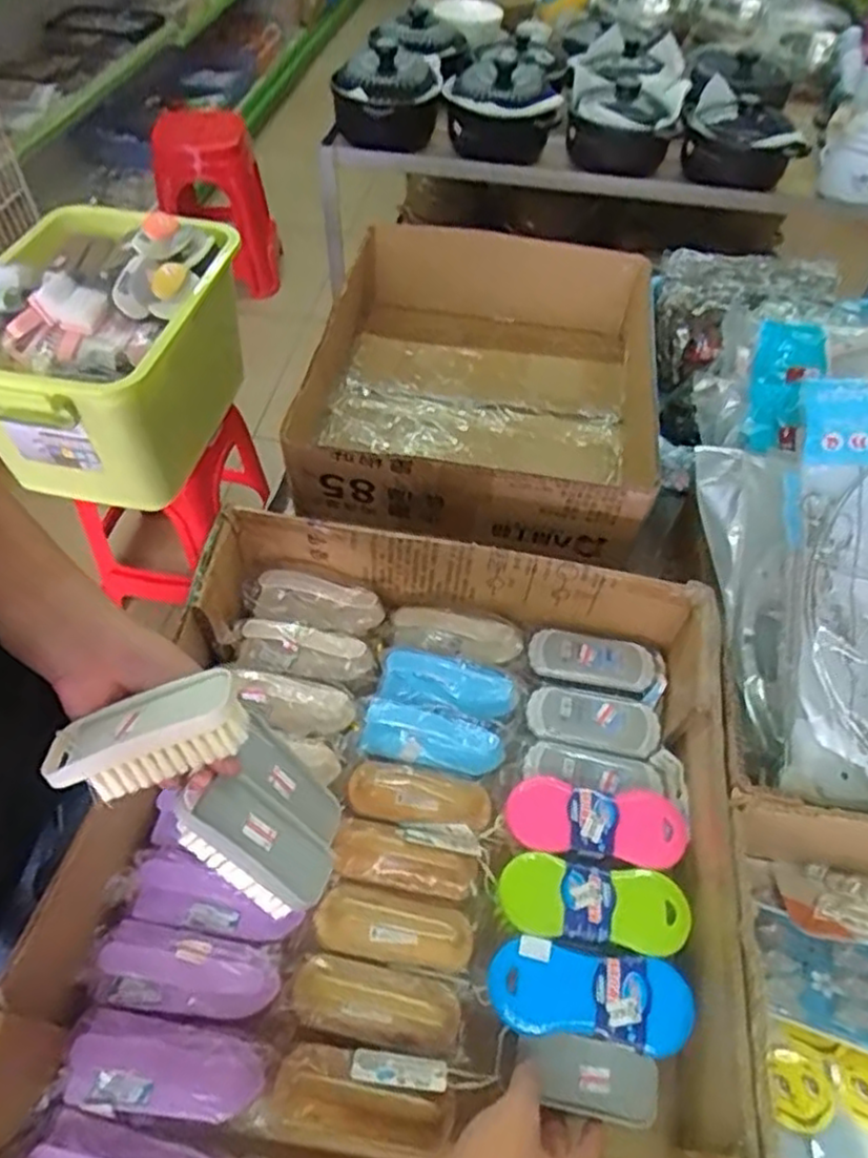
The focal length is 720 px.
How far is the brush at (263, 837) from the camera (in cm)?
49.2
